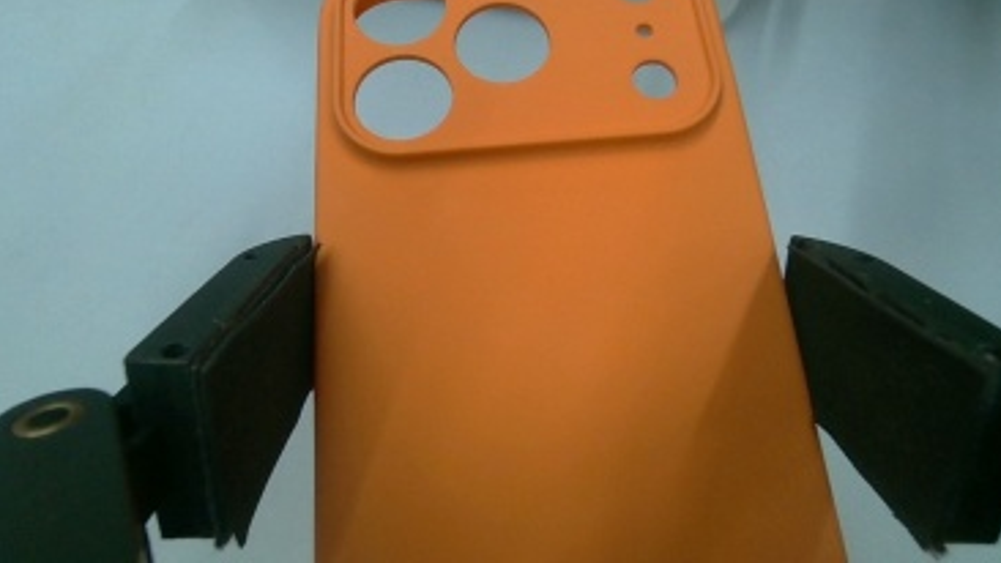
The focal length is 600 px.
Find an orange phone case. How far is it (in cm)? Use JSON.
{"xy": [562, 403], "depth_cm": 8.0}
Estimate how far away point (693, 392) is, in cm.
8.1
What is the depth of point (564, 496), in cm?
7.6
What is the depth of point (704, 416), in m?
0.079
